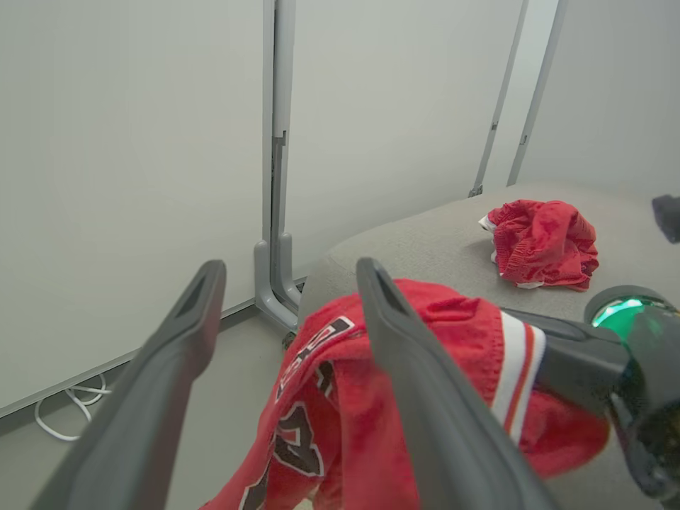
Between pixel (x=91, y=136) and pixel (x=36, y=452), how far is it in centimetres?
~57.2 centimetres.
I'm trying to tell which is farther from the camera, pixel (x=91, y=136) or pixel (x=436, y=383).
Pixel (x=91, y=136).
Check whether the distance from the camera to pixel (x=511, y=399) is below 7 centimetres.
Nope.
